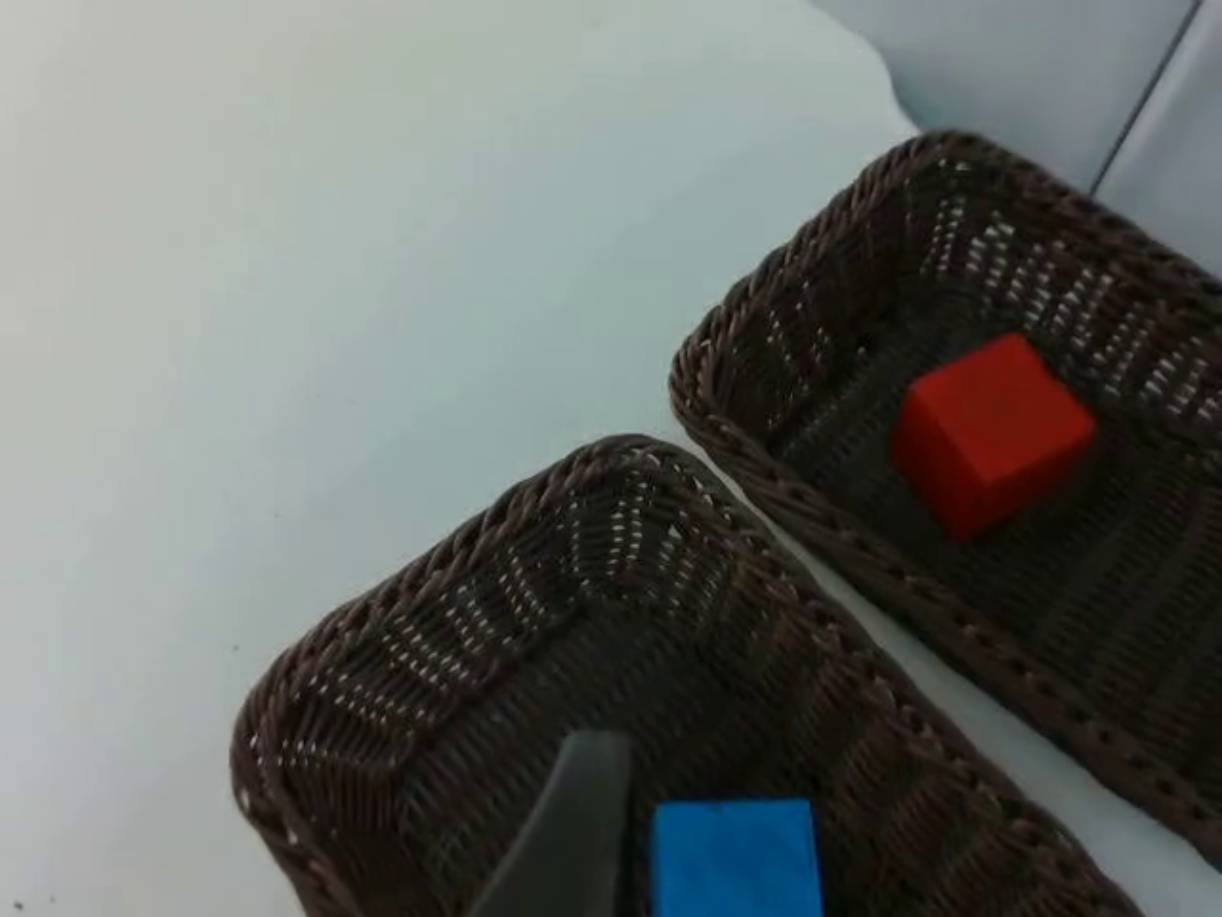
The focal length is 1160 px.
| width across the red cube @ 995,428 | 6.5 cm |
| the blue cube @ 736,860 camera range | 35.8 cm |
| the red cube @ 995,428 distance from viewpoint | 42.3 cm |
